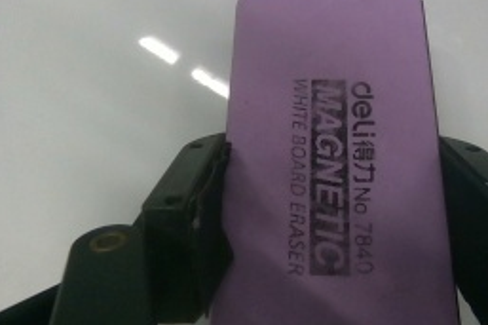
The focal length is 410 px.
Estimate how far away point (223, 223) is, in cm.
8.3
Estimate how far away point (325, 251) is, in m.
0.08
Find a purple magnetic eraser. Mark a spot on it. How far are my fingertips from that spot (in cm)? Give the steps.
Where the fingertips would meet: at (320, 170), depth ≈ 11.2 cm
Purple magnetic eraser: at (335, 305), depth ≈ 7.5 cm
Forward = object depth − fingertip depth = 7.5 − 11.2 = -3.7 cm
Right of the fingertips ≈ 0.0 cm
Down from the fingertips ≈ 2.3 cm
Total distance = √(forward² + right² + down²) = √((-3.7)² + 0.0² + 2.3²) = 4.4 cm
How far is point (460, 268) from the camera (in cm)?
7.9
